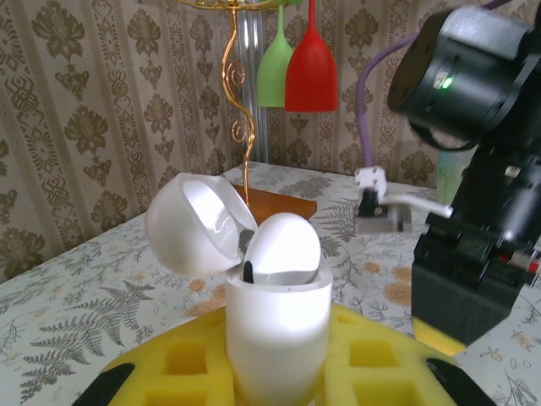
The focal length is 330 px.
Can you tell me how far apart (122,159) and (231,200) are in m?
0.547

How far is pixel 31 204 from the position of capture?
44.9 centimetres

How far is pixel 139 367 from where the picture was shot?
61 mm

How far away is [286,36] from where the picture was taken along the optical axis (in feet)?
2.426

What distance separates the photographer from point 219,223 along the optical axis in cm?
6.6

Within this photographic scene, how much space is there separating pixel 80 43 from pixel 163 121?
7.23 inches

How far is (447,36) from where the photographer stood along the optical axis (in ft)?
0.625

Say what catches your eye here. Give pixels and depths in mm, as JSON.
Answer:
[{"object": "white earbud", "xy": [285, 244], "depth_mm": 64}, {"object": "white charging case", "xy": [278, 325], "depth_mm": 57}]

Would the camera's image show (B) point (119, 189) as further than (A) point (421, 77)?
Yes

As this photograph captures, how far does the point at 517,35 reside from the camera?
18.9 centimetres

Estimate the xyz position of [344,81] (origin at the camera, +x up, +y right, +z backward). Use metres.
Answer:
(0.264, 0.154, -0.711)

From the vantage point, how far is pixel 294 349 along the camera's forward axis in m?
0.058

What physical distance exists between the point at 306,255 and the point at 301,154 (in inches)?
30.93

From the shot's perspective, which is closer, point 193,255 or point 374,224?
point 193,255

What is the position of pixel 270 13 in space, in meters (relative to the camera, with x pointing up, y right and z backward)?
(0.427, -0.007, -0.737)

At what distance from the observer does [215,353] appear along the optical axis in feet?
0.213

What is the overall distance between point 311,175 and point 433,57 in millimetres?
550

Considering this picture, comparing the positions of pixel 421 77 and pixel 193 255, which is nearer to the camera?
pixel 193 255
